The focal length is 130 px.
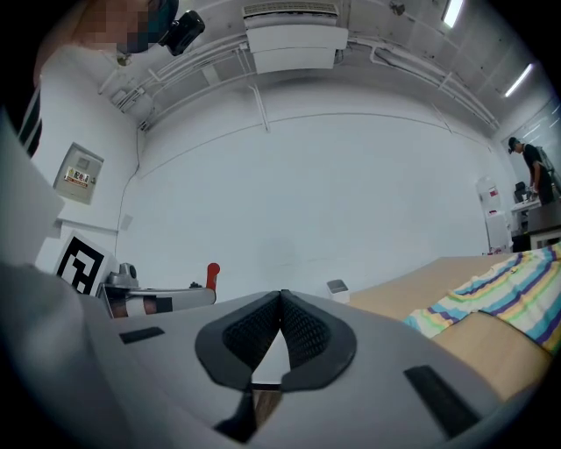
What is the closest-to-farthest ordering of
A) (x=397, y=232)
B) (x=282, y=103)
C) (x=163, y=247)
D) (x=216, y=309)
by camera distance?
(x=216, y=309) → (x=397, y=232) → (x=163, y=247) → (x=282, y=103)

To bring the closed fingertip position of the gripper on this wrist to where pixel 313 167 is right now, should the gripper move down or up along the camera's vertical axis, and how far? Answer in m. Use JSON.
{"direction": "up", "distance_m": 0.434}

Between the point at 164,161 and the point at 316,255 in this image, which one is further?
the point at 164,161

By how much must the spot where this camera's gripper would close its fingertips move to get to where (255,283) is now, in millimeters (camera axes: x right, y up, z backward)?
(-150, -319, -659)

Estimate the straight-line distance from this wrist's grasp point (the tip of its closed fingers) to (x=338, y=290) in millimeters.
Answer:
603

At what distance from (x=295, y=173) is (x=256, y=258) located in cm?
61.5

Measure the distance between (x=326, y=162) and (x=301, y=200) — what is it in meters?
0.34

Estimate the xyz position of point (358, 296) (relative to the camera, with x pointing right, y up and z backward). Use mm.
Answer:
(385, -364, -551)

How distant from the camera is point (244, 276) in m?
0.78

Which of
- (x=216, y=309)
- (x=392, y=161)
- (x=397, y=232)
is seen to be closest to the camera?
(x=216, y=309)

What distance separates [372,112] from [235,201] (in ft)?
4.96

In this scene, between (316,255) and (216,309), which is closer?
(216,309)

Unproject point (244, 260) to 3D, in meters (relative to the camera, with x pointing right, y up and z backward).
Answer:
(-0.233, -0.237, -0.800)

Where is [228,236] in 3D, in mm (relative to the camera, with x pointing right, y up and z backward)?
(-350, -87, -841)

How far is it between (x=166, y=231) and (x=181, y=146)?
0.88 m

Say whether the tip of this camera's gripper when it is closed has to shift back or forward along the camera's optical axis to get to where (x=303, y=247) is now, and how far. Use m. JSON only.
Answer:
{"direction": "forward", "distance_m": 0.660}

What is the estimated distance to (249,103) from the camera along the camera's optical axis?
41.07 inches

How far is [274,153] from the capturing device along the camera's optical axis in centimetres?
91.4

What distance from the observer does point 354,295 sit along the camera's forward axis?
0.59 metres

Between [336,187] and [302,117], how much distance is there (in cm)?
71.8

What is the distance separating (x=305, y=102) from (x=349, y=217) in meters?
1.17

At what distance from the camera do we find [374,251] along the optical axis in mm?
703

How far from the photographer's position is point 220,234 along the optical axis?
33.49 inches

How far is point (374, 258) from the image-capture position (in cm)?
69.4

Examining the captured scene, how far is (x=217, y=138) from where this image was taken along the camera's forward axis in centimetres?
100.9

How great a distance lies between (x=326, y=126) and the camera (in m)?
0.92

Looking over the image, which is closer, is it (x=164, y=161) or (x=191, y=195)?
(x=191, y=195)
